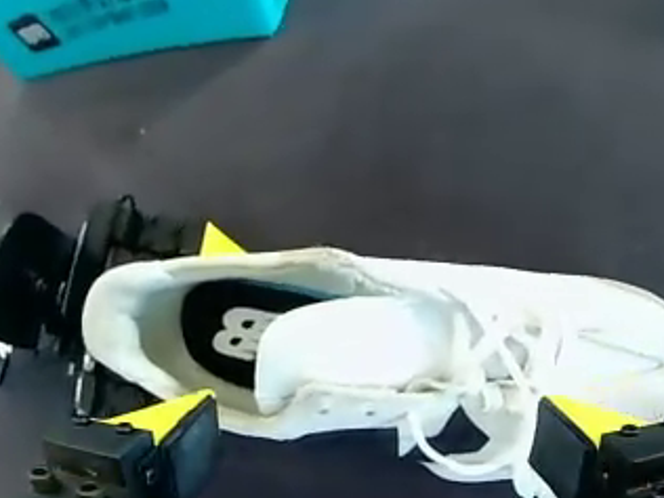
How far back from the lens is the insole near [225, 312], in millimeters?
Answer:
221 mm.
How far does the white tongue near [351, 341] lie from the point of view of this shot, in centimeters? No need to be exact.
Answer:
15 cm.
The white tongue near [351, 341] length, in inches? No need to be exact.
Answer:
3 in.
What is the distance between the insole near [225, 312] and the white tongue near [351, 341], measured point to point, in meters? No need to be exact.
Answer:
0.10 m.
